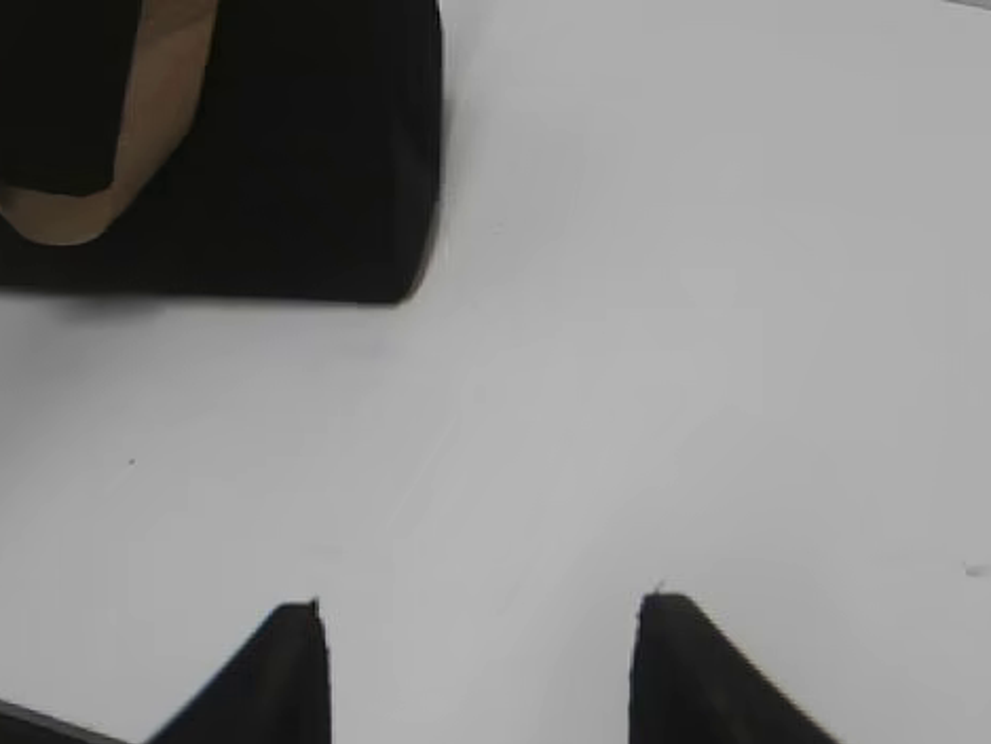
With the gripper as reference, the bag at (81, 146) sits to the left.
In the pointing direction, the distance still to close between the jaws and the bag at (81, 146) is 12.5 inches.
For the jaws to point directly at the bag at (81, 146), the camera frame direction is up.
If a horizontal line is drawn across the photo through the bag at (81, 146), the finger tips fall below it.
